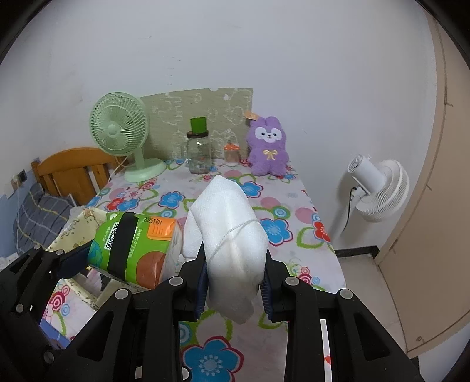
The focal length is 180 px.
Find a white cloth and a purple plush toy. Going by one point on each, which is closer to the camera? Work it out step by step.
White cloth: pixel (235, 254), depth ≈ 9.6 cm
Purple plush toy: pixel (268, 155), depth ≈ 56.5 cm
Depths: 9.6 < 56.5
Answer: white cloth
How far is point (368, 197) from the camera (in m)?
0.586
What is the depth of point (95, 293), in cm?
22.0
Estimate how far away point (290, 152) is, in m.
0.698
